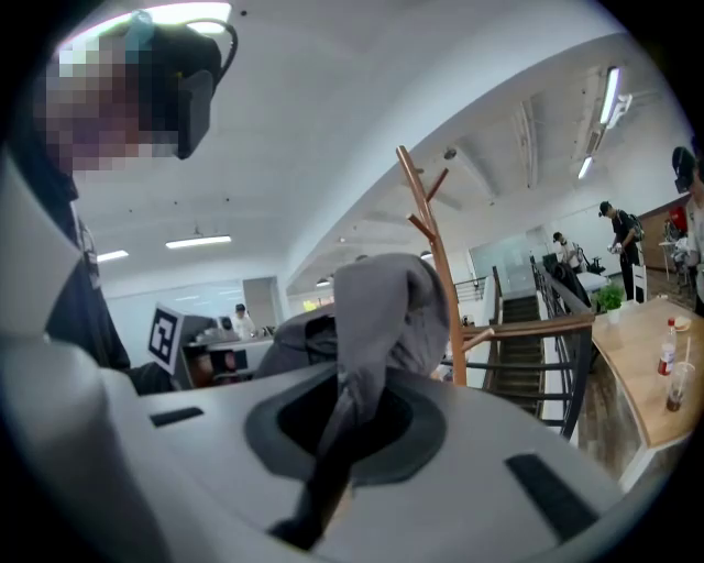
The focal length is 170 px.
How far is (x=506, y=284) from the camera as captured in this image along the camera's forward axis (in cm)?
502.5

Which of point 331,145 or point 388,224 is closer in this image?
point 331,145

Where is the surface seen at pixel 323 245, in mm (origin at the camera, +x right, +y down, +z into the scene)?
(-416, -531, 2391)

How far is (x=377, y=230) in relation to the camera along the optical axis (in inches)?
202.08

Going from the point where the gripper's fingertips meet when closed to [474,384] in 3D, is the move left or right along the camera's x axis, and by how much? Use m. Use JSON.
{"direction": "right", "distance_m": 2.609}

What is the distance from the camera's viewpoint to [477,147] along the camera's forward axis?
2276 mm

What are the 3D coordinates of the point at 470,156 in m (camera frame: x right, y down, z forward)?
(2.480, -2.629, 2.540)

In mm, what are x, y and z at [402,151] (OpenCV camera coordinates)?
(150, -392, 410)

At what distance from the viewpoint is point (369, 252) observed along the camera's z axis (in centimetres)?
627.9

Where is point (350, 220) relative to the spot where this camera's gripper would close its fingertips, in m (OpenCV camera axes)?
(-0.013, -0.739, 1.681)

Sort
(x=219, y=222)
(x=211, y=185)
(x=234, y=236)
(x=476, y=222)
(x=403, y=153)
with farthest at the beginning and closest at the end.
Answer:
(x=476, y=222)
(x=234, y=236)
(x=219, y=222)
(x=211, y=185)
(x=403, y=153)

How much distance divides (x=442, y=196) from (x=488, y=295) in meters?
3.13

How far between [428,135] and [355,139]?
900 mm

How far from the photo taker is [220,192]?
2442 millimetres

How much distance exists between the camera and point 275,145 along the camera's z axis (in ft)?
6.60

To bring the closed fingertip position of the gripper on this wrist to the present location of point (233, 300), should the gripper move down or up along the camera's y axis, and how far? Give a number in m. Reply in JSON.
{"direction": "down", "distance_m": 0.415}

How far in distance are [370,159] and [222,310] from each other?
14.059ft

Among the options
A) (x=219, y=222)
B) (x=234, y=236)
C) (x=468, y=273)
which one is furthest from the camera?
(x=468, y=273)

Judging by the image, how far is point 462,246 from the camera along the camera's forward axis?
5523mm

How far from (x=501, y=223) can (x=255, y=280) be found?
302.64 inches

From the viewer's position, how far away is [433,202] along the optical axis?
176.00 inches

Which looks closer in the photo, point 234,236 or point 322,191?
point 322,191

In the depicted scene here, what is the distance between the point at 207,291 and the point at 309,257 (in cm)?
284.3

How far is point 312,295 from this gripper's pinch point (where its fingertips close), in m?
7.47

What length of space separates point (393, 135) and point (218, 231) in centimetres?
420.8

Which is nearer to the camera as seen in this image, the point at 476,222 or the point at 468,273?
the point at 476,222

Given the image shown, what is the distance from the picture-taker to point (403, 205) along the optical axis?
14.249ft
